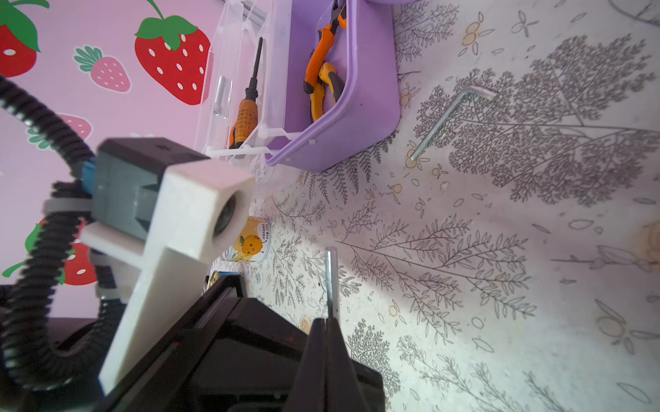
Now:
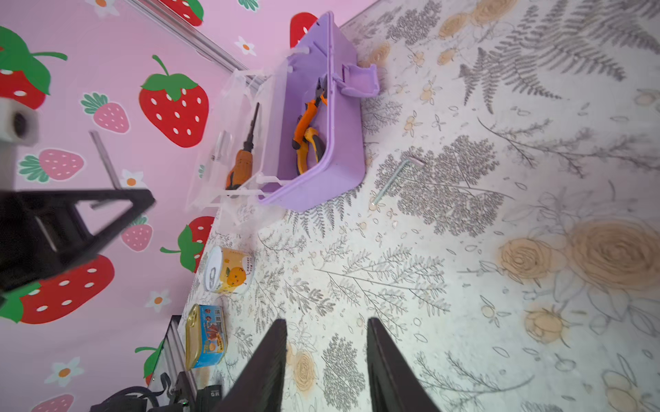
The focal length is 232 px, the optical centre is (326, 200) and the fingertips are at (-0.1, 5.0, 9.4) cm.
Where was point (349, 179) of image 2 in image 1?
[377, 126]
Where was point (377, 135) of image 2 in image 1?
[418, 60]
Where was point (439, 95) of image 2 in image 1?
out of view
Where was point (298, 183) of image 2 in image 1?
[310, 135]
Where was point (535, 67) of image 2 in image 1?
out of view
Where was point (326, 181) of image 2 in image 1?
[345, 130]
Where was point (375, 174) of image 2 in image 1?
[414, 118]
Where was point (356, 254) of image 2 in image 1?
[388, 226]
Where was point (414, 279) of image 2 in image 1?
[475, 264]
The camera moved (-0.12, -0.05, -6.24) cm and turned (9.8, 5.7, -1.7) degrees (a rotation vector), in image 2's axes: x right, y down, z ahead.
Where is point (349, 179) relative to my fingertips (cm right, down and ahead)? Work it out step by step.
Match in image 1: (377, 126)
Lens distortion: small
Corrected for the turn = (377, 126) rotated by (-9.8, -5.7, 1.7) degrees = (353, 170)
Parallax in y = 170 − 179 = -9 px, too small to triangulate
Estimated depth ≈ 27.9 cm
Right of the camera = (x − centre x) × depth ÷ focal length = (349 − 326) × 27.9 ÷ 232 = 2.8 cm
Down from the camera = (y − centre y) × depth ÷ focal length = (179 − 200) × 27.9 ÷ 232 = -2.5 cm
From the fingertips = (right, down, depth) − fingertips = (2.8, -2.5, 27.9) − (-0.1, 5.0, 9.4) = (2.9, -7.5, 18.5) cm
Would closing now pinch that exact spot? no
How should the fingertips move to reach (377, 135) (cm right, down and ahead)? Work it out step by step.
Match in image 1: (418, 60)
Lens distortion: small, but non-square pixels can throw off triangulation
Estimated depth ≈ 30.2 cm
Right of the camera ≈ 6.7 cm
Down from the camera ≈ -8.0 cm
From the fingertips = (right, down, depth) − fingertips = (6.7, -8.0, 30.2) − (-0.1, 5.0, 9.4) = (6.8, -13.0, 20.8) cm
Would closing now pinch that exact spot? no
